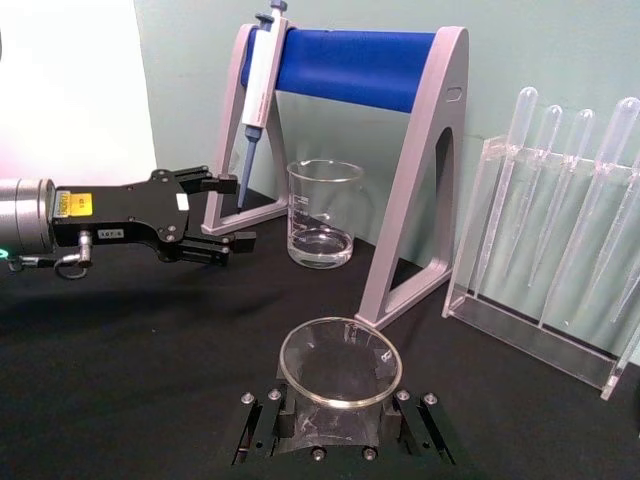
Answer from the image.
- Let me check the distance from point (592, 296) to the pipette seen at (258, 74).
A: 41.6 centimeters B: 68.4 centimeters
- A
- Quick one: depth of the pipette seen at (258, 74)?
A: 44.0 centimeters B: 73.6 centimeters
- A
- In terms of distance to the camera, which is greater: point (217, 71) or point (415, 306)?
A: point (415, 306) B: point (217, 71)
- B
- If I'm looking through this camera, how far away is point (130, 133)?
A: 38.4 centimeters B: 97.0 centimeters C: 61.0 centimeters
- B
